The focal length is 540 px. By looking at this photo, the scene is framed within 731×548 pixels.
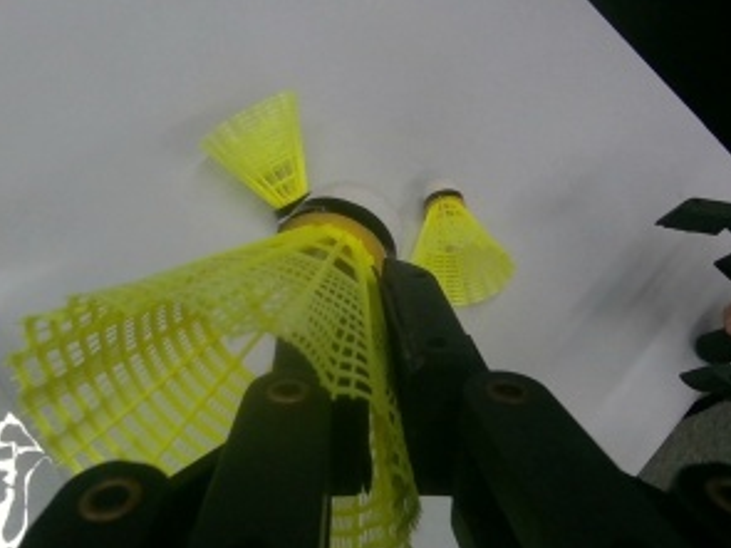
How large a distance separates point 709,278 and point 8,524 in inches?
19.30

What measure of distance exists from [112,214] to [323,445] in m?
0.28

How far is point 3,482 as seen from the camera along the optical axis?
0.780 ft

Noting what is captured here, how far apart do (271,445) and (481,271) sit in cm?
30.0

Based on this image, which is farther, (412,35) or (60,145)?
(412,35)

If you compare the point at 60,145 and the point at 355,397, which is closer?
the point at 355,397

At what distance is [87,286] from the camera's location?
0.929 feet

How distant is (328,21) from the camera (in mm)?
401

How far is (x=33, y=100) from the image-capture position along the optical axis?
12.01 inches

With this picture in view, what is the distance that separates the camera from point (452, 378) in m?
0.08

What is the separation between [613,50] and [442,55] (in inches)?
6.82

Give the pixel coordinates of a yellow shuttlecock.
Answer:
(224, 348)

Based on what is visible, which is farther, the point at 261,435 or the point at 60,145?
the point at 60,145

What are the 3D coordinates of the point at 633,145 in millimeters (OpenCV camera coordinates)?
(218, -106, 461)

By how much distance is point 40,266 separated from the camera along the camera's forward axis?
0.912ft

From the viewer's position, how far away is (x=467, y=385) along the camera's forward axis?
74 mm

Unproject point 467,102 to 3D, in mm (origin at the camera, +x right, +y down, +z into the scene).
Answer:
(76, -131, 419)

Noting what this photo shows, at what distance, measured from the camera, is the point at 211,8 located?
369 millimetres
